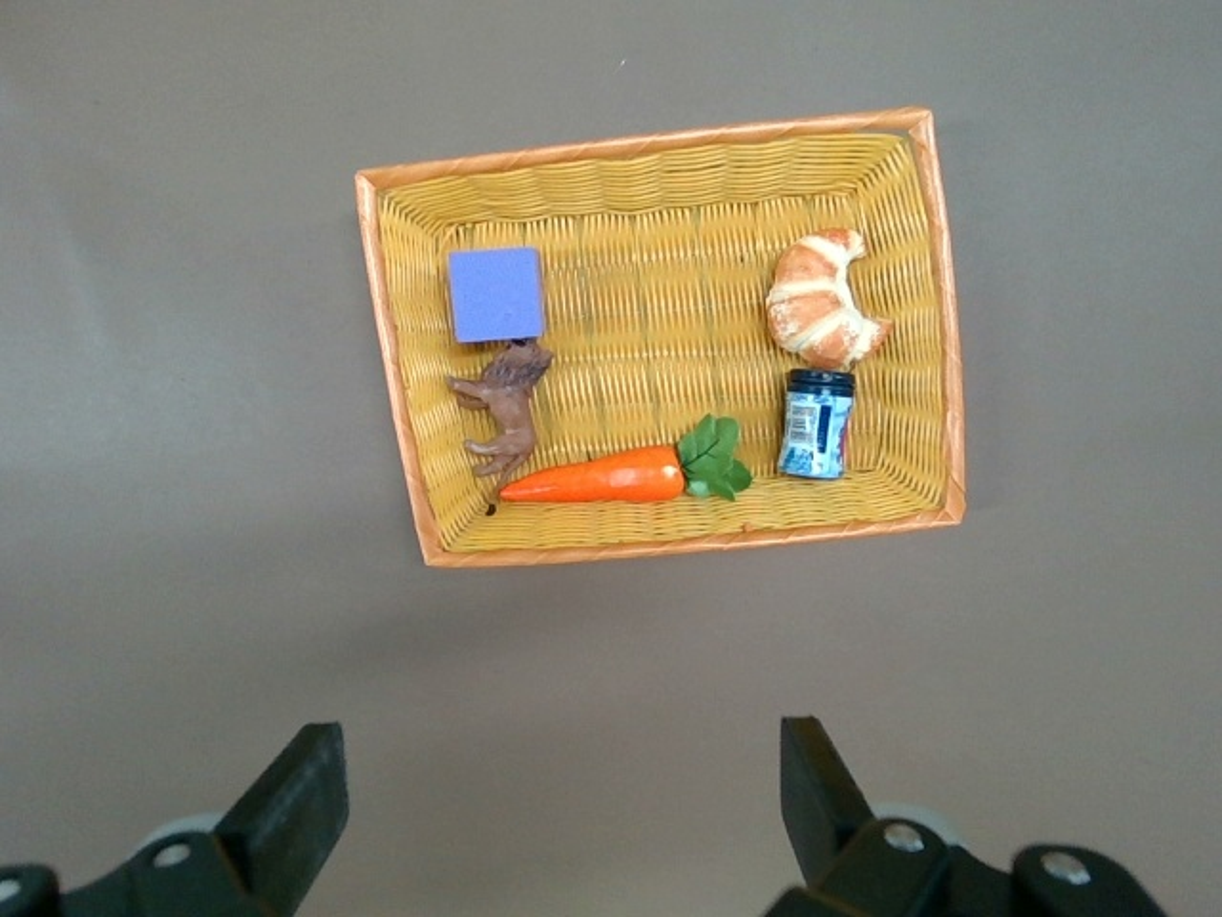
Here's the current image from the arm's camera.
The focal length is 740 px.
**Question:** Let me know whether the yellow basket exceeds 0.2 m in width. Format: JSON
**Answer:** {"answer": true}

**Question:** Let me know whether the purple cube exceeds 0.1 m in width. Format: JSON
**Answer:** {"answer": false}

**Question:** how far is the croissant at 816,323 from the yellow basket at 659,234 in real life
I need it in m. Format: JSON
**Answer:** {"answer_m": 0.137}

**Question:** please estimate depth for the carrot at 701,467
I need it in m. Format: JSON
**Answer:** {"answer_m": 0.550}

